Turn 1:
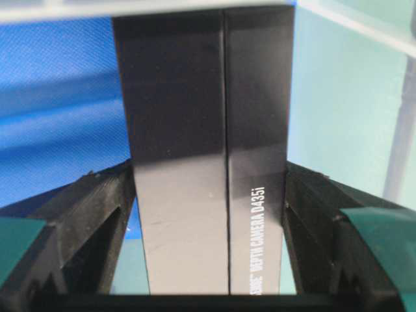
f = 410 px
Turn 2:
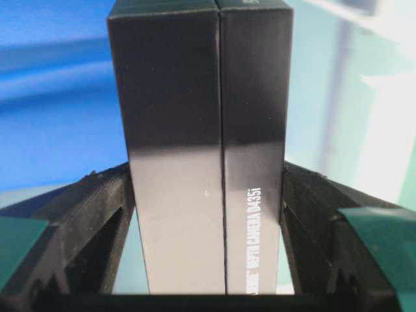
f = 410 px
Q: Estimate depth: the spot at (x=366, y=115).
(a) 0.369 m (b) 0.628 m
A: a
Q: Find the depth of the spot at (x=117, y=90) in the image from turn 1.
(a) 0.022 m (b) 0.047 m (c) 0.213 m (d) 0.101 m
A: c
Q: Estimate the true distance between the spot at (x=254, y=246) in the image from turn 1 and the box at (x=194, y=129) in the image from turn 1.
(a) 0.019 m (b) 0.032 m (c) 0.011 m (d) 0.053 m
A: d
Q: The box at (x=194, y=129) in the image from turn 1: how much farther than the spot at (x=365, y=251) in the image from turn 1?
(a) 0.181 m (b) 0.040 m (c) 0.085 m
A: b
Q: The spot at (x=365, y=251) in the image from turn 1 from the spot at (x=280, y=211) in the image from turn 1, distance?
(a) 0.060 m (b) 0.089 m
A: a
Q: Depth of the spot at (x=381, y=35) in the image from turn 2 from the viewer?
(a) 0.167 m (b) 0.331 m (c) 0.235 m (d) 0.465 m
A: b
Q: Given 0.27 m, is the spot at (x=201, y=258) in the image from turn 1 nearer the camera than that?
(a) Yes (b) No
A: a
